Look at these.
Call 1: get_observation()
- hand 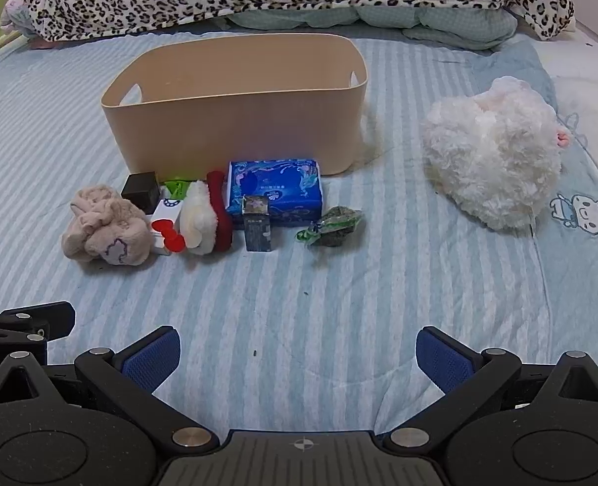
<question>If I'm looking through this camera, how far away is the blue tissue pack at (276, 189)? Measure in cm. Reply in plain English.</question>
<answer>The z-distance from the camera to the blue tissue pack at (276, 189) is 36.5 centimetres.</answer>
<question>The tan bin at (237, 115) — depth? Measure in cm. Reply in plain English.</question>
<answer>The range from the camera to the tan bin at (237, 115) is 34.9 centimetres.</answer>
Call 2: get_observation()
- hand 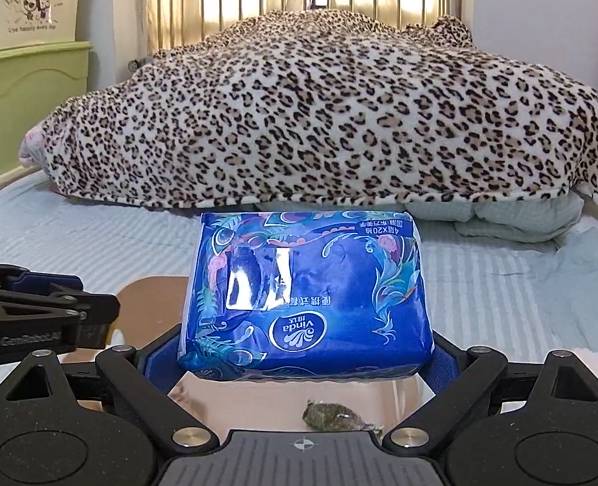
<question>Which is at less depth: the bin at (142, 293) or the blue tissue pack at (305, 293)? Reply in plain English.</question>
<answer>The bin at (142, 293) and the blue tissue pack at (305, 293) differ in depth, and the closer of them is the blue tissue pack.</answer>
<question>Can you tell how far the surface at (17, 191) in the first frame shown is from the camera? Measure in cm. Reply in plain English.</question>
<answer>The depth at the surface at (17, 191) in the first frame shown is 41.9 centimetres.</answer>
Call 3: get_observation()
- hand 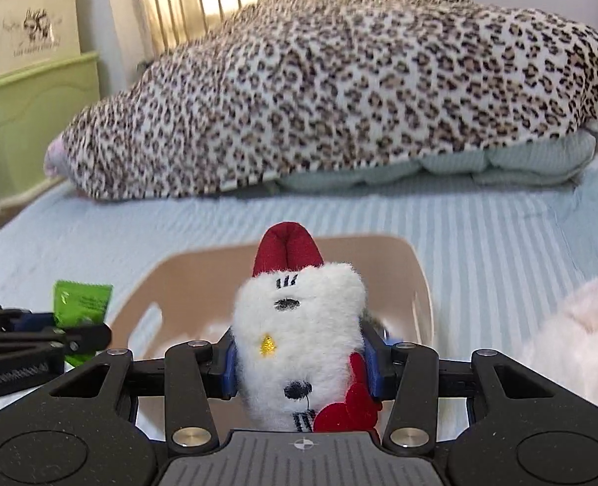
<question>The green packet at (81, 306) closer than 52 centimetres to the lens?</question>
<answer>Yep.</answer>
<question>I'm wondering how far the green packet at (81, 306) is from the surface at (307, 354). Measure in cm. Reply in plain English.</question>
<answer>The 3D distance between the surface at (307, 354) and the green packet at (81, 306) comes to 18.6 centimetres.</answer>
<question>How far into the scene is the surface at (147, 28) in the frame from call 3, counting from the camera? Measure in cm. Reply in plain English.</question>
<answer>Relative to the camera, the surface at (147, 28) in the frame from call 3 sits at a depth of 150.5 centimetres.</answer>
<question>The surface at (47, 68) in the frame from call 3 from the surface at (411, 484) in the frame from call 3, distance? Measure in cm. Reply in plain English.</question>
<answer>The segment joining the surface at (47, 68) in the frame from call 3 and the surface at (411, 484) in the frame from call 3 has a length of 159.4 centimetres.</answer>
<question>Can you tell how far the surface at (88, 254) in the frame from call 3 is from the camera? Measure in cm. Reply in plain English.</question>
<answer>The surface at (88, 254) in the frame from call 3 lies at roughly 71.0 centimetres from the camera.</answer>
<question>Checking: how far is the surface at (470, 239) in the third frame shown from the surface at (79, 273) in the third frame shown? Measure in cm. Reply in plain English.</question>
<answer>Straight-line distance, the surface at (470, 239) in the third frame shown to the surface at (79, 273) in the third frame shown: 71.6 centimetres.</answer>
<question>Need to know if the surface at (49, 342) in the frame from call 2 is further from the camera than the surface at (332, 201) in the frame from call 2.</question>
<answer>Nope.</answer>
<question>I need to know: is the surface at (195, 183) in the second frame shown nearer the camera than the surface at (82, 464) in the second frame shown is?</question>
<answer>Nope.</answer>
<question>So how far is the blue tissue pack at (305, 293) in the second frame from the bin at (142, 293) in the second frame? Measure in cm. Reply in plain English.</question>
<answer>The direct distance between the blue tissue pack at (305, 293) in the second frame and the bin at (142, 293) in the second frame works out to 33.6 centimetres.</answer>
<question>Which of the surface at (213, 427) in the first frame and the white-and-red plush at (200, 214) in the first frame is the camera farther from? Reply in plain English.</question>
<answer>Depth comparison of the surface at (213, 427) in the first frame and the white-and-red plush at (200, 214) in the first frame: the farther is the white-and-red plush at (200, 214) in the first frame.</answer>
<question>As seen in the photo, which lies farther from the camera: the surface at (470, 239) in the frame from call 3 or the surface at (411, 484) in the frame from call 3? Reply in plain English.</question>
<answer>Measured from the camera, the farther of the surface at (470, 239) in the frame from call 3 and the surface at (411, 484) in the frame from call 3 is the surface at (470, 239) in the frame from call 3.</answer>
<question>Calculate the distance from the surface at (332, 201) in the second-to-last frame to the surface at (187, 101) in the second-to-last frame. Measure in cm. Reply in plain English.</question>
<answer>Straight-line distance, the surface at (332, 201) in the second-to-last frame to the surface at (187, 101) in the second-to-last frame: 38.0 centimetres.</answer>
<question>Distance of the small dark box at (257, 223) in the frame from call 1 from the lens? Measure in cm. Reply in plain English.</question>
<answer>The small dark box at (257, 223) in the frame from call 1 is at a depth of 32.9 centimetres.</answer>
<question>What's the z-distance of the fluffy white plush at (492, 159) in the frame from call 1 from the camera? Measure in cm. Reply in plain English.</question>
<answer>From the lens, the fluffy white plush at (492, 159) in the frame from call 1 is about 33.5 centimetres away.</answer>
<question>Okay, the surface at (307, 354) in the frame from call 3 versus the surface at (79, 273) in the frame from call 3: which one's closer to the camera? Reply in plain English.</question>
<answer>Between the surface at (307, 354) in the frame from call 3 and the surface at (79, 273) in the frame from call 3, the one more in the foreground is the surface at (307, 354) in the frame from call 3.</answer>
